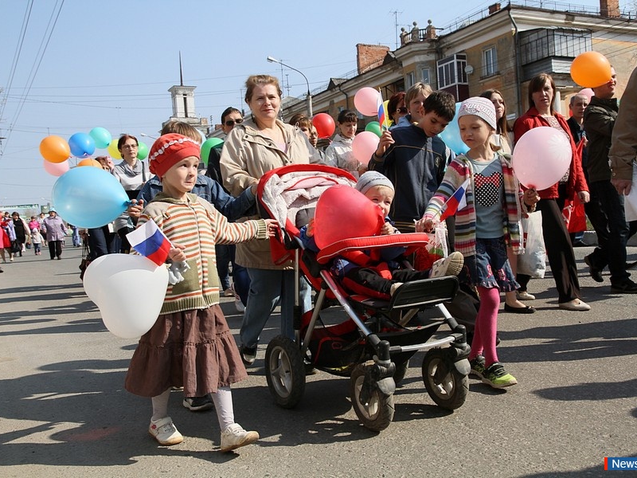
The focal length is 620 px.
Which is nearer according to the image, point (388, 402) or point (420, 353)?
point (388, 402)

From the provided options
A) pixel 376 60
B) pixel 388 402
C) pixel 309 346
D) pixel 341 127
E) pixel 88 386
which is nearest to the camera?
pixel 388 402

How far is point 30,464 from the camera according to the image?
329 cm

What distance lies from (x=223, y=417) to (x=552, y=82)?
4.40 m

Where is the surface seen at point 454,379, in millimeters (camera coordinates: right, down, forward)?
(749, 775, 3433)

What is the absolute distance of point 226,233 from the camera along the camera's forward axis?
3.59 metres

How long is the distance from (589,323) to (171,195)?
3781 millimetres

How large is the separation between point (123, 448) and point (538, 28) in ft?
125

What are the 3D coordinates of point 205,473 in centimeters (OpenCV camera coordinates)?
(-55, 113, 302)

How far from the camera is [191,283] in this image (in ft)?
11.0

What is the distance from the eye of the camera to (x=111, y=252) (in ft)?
29.2

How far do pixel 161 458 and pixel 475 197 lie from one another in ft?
8.10

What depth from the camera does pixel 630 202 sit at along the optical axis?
446 cm

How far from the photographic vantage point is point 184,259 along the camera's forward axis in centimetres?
325

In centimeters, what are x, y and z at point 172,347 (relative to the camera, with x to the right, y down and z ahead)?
(-78, 58, 336)

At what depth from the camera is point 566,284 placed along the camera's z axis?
5.87 metres

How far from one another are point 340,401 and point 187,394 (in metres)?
1.12

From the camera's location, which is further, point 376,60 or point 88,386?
point 376,60

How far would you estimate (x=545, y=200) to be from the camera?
580 centimetres

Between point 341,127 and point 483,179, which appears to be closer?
point 483,179

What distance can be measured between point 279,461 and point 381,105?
12.9 feet

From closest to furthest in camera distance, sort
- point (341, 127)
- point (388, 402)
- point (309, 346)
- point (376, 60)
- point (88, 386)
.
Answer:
point (388, 402), point (309, 346), point (88, 386), point (341, 127), point (376, 60)

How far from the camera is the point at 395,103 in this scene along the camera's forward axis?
688 cm
